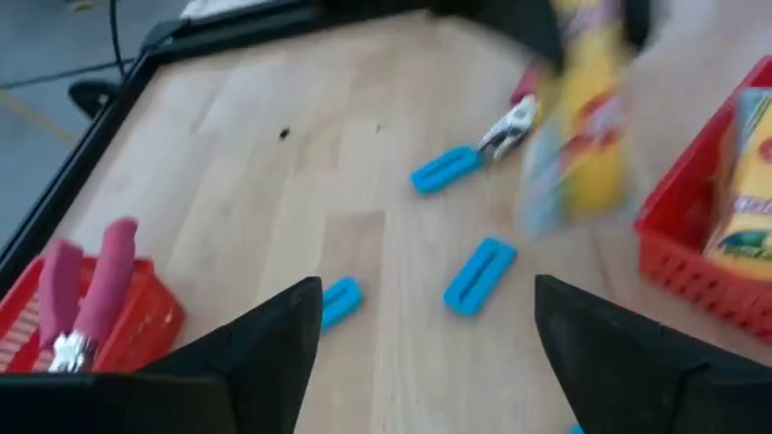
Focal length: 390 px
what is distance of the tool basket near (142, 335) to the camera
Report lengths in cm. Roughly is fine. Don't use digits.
Twenty-five centimetres.

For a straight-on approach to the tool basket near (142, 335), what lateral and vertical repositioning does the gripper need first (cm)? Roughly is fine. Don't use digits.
Left: seventeen centimetres; down: ten centimetres.

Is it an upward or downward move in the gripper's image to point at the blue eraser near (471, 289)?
Down.

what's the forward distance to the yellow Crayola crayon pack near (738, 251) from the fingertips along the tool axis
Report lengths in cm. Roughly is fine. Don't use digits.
Six centimetres.

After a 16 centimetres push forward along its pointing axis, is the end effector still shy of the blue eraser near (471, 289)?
Nope.

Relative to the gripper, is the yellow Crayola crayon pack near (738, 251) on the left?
Nope.

